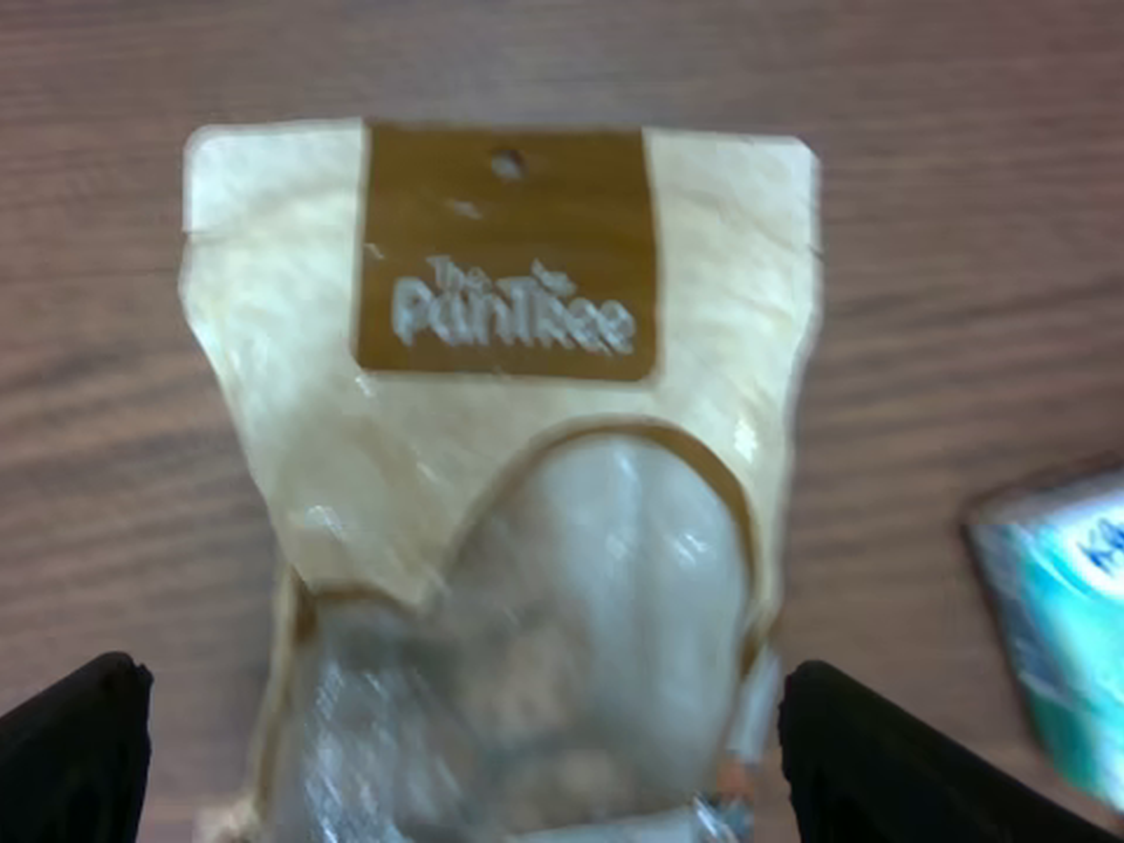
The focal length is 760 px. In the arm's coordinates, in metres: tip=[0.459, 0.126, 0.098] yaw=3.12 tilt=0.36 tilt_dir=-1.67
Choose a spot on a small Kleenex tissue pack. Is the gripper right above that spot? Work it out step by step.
Small Kleenex tissue pack: pixel (1108, 551)
Spot straight below the gripper: (474, 524)
Error right in the image ≈ 0.145 m
Error up in the image ≈ 0.000 m
Image right, in the arm's axes = (cos(yaw), sin(yaw)) = (cos(3.12), sin(3.12)) = (-1.000, 0.022)
Image up, in the arm's axes = (-sin(yaw), cos(yaw)) = (-0.022, -1.000)
Move = error right × image right + error up × image up = 0.145 × (-1.000, 0.022) + 0.000 × (-0.022, -1.000) = (-0.145, 0.003) m
Goal = tip + move = (0.459, 0.126) + (-0.145, 0.003) = (0.314, 0.129) m
Length of the move = √((-0.145)² + 0.003²) = 0.145 m
Lined up (within 0.02 m)? 0.145 ≥ 0.02, so no
